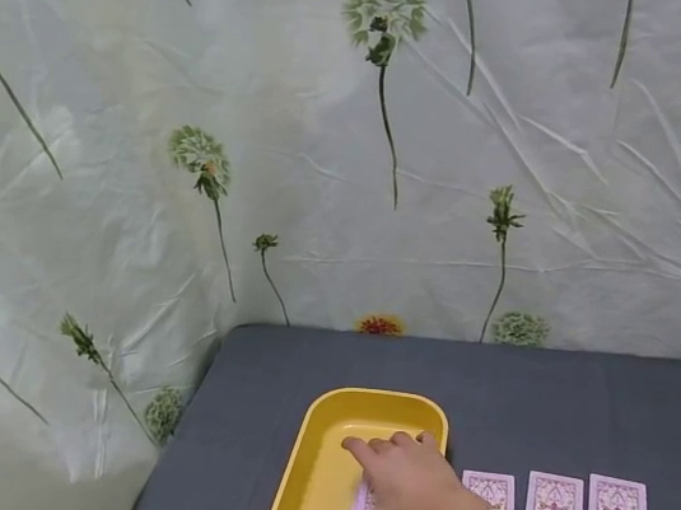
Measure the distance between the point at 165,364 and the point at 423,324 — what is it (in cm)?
35.3

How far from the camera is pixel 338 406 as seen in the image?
67.7 cm

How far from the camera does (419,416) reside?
0.651 metres

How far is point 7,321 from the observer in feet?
1.739

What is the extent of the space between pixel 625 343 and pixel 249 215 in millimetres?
521

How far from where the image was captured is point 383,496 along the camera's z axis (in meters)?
0.517

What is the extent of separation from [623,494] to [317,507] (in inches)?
13.04

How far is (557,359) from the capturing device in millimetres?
781

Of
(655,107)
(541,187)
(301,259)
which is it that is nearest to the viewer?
(655,107)

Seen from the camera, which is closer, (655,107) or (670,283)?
(655,107)

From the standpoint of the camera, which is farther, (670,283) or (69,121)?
(670,283)

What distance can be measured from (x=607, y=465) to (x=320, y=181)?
0.482 m

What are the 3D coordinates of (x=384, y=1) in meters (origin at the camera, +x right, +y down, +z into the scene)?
(0.040, -0.250, 0.553)

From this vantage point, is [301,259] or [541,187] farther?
[301,259]

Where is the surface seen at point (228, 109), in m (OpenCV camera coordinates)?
(-0.118, -0.170, 0.649)

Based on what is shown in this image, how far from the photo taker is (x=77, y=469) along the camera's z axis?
545 millimetres

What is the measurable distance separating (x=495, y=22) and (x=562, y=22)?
5.7 centimetres

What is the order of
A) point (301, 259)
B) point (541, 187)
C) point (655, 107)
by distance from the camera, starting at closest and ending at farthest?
point (655, 107)
point (541, 187)
point (301, 259)

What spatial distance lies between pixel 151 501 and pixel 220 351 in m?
0.261

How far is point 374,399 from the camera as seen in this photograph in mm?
668

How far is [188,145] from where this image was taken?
0.707m

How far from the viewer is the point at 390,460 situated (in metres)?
0.541

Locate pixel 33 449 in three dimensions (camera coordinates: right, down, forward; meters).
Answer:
(-0.258, 0.182, 0.494)
